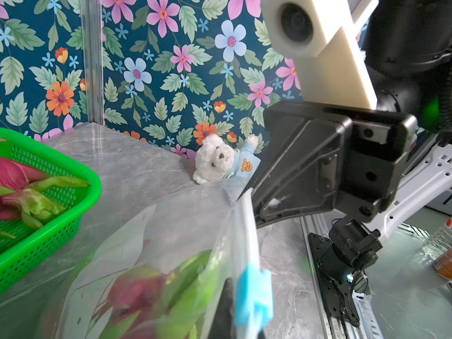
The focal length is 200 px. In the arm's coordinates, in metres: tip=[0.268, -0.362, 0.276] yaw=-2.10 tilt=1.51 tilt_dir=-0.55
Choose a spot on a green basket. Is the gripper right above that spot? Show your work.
Green basket: at (22, 254)
Going straight down, the gripper lands at: (239, 287)
Offset right in the picture ≈ -0.208 m
Offset up in the picture ≈ 0.095 m
Picture right, in the arm's axes = (cos(yaw), sin(yaw)) = (cos(-2.10), sin(-2.10)) = (-0.505, -0.863)
Picture up, in the arm's axes = (-sin(yaw), cos(yaw)) = (0.863, -0.505)
Move = offset right * picture right + offset up * picture up = -0.208 * (-0.505, -0.863) + 0.095 * (0.863, -0.505) = (0.187, 0.132) m
New position = tip + move = (0.268, -0.362) + (0.187, 0.132) = (0.455, -0.230) m
Distance to move = sqrt(0.187^2 + 0.132^2) = 0.229 m
Lined up (within 0.02 m)? 0.229 >= 0.02, so no
